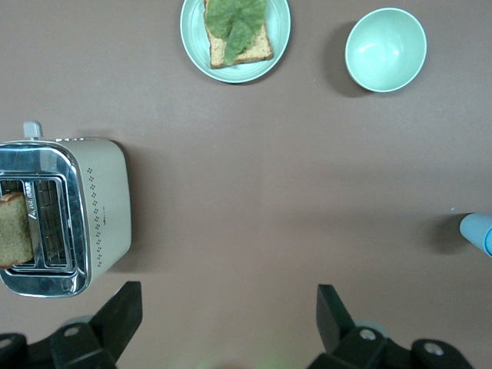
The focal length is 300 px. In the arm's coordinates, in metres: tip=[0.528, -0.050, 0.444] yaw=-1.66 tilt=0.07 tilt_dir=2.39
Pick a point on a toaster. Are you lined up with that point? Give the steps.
Toaster: pixel (72, 180)
Where the gripper would land: (253, 186)
Gap right in the picture ≈ -0.262 m
Gap up in the picture ≈ 0.039 m
Picture right, in the arm's axes = (cos(yaw), sin(yaw)) = (cos(-1.66), sin(-1.66)) = (-0.089, -0.996)
Picture up, in the arm's axes = (-sin(yaw), cos(yaw)) = (0.996, -0.089)
Move = gap right × picture right + gap up × picture up = -0.262 × (-0.089, -0.996) + 0.039 × (0.996, -0.089) = (0.062, 0.257) m
New position = tip + move = (0.528, -0.050) + (0.062, 0.257) = (0.590, 0.207) m
Length of the move = √(0.062² + 0.257²) = 0.264 m
Lined up (within 0.02 m)? 0.264 ≥ 0.02, so no
